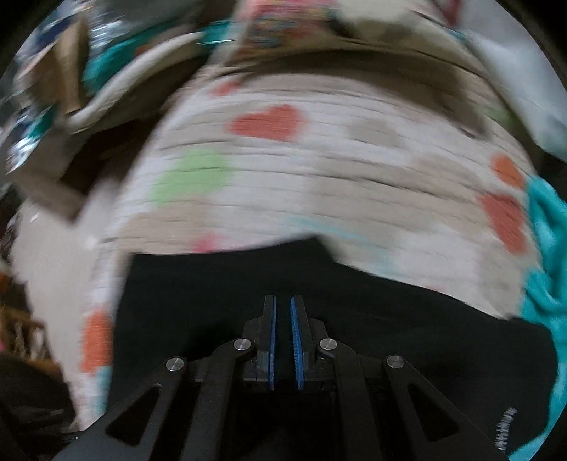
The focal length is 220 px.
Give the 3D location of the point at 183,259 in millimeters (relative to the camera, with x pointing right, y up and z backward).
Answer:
(-75, -12, -156)

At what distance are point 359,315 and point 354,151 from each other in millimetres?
157

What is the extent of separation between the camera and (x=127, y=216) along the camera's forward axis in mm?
203

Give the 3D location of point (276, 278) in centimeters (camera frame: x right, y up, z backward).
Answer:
(-0.3, -2.1, -13.5)

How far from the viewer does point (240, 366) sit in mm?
70

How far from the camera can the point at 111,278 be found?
17.4 centimetres

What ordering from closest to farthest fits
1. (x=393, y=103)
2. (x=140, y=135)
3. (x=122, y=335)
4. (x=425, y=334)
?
1. (x=425, y=334)
2. (x=122, y=335)
3. (x=393, y=103)
4. (x=140, y=135)

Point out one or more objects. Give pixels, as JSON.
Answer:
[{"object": "teal cloth", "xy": [546, 248]}]

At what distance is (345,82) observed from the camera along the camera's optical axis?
226 mm

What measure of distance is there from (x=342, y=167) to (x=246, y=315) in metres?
0.154

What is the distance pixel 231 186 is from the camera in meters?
0.194

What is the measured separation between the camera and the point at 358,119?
0.213 m

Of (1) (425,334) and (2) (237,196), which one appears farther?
(2) (237,196)

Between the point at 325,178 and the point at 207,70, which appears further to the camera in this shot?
the point at 207,70

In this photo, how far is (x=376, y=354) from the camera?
0.361ft

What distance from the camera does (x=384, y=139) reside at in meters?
0.198

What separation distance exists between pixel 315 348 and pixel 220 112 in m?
0.288

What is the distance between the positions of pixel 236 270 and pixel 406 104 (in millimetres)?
294
